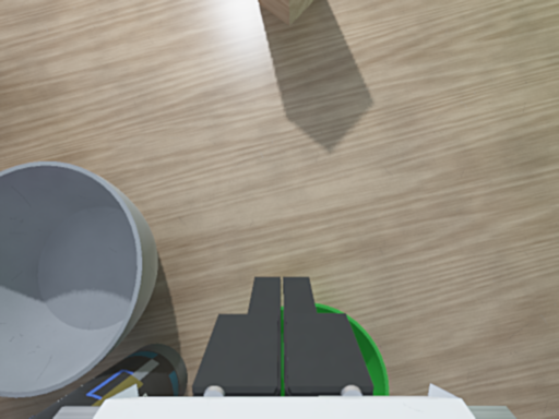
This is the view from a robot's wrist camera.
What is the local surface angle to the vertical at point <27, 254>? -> 27 deg
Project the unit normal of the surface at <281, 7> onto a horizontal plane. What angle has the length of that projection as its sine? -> 90 deg
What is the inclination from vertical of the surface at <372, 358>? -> 25 deg
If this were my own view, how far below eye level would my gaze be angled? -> 81 deg
